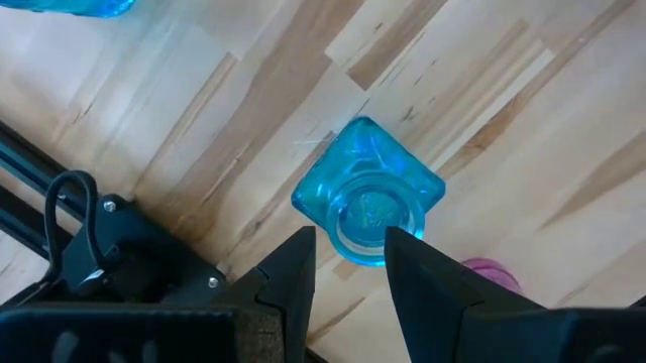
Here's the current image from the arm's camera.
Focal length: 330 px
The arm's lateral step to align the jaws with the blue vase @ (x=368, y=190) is 1.0cm to the right.
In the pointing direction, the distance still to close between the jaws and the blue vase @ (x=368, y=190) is 4.8cm.
